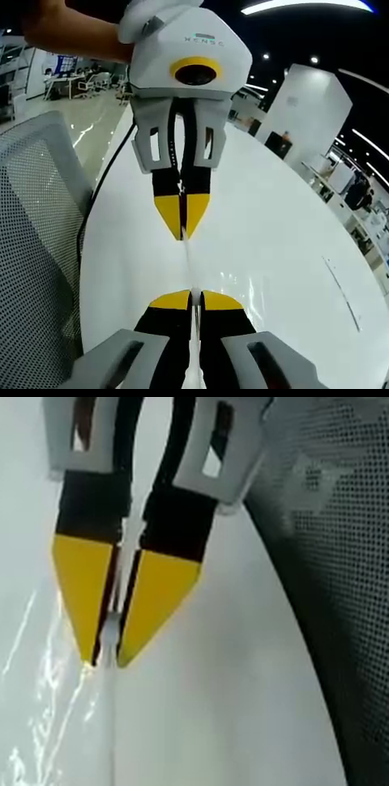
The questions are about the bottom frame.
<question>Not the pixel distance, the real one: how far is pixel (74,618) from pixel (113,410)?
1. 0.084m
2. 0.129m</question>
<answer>1.</answer>
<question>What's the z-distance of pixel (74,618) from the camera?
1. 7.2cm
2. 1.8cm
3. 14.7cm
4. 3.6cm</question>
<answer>3.</answer>
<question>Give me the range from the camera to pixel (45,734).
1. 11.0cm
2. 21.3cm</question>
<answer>2.</answer>
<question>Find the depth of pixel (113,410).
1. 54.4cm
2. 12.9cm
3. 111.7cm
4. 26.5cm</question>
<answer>2.</answer>
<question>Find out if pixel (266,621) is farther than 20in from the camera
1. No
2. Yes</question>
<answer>1.</answer>
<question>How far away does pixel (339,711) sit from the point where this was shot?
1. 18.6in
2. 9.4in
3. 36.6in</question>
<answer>2.</answer>
